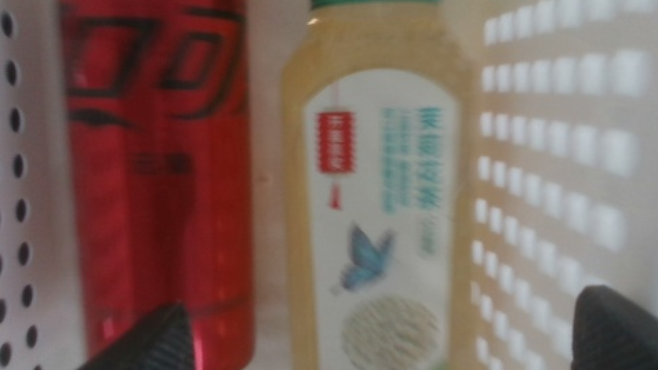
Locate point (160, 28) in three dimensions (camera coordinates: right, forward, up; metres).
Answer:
(-0.046, 0.176, 0.043)

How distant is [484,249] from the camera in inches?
10.10

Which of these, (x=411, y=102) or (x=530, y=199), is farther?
(x=530, y=199)

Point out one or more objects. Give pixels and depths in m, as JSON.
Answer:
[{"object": "red can", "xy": [155, 142], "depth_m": 0.180}, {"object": "pale-yellow tea bottle", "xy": [375, 213], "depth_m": 0.192}]

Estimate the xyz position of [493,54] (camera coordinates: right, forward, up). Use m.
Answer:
(0.066, 0.249, 0.053)

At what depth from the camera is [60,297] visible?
0.257 meters

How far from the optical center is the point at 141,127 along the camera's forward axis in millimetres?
179

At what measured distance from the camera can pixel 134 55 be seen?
17.6cm

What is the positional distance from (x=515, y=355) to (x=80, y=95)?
194 mm

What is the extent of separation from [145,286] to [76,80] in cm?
6.1

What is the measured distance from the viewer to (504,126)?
252 millimetres

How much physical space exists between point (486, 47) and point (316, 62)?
0.090 metres

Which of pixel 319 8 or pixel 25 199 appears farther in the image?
pixel 25 199

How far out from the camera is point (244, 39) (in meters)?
0.197

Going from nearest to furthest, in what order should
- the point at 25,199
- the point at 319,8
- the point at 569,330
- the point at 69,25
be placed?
the point at 69,25 → the point at 319,8 → the point at 25,199 → the point at 569,330

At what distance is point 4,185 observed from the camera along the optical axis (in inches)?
8.81

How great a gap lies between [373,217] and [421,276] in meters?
0.023

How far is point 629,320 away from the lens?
9.8cm
